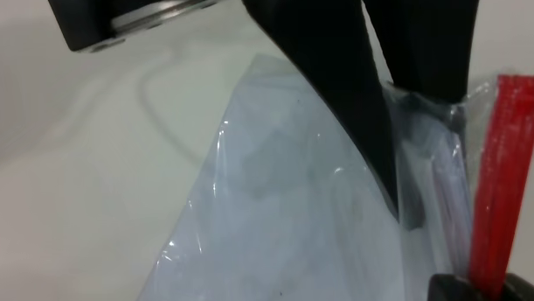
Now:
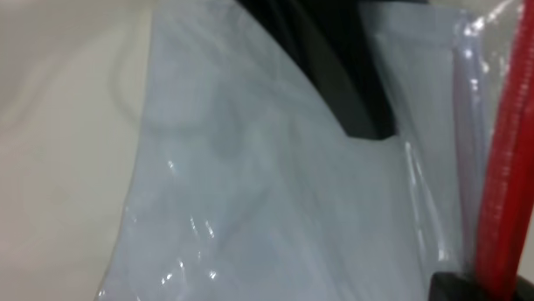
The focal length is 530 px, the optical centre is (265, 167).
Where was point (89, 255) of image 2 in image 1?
[127, 284]
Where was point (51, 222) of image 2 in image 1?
[90, 248]
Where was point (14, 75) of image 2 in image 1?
[60, 98]
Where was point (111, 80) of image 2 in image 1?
[157, 109]
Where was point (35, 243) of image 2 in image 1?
[73, 268]
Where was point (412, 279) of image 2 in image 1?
out of view
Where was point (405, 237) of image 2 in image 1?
hidden
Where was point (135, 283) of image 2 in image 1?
out of view
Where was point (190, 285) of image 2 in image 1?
out of view
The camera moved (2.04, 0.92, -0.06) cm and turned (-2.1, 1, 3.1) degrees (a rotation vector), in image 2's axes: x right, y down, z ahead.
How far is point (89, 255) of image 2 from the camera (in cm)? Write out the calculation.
Same point in image 1: (127, 284)
Lens distortion: small
Corrected for the turn = (127, 284) rotated by (2.1, -1, -3.1) degrees = (124, 272)
Parallax in x = 124 − 89 = 35 px
Pixels from centre = 124 − 265 = -141 px
Depth = (focal length × move right − pixels from centre × move ahead) / parallax = (530 × 2.04 − (-141) × (-0.06)) / 35 = (1081.2 − 8.46) / 35 = 1072.74 / 35 = 30.6 cm
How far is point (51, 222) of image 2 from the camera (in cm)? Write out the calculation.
Same point in image 1: (90, 248)
Lens distortion: small
Corrected for the turn = (90, 248) rotated by (2.1, -1, -3.1) degrees = (85, 238)
Parallax in x = 85 − 51 = 34 px
Pixels from centre = 85 − 265 = -180 px
Depth = (focal length × move right − pixels from centre × move ahead) / parallax = (530 × 2.04 − (-180) × (-0.06)) / 34 = (1081.2 − 10.8) / 34 = 1070.4 / 34 = 31.5 cm
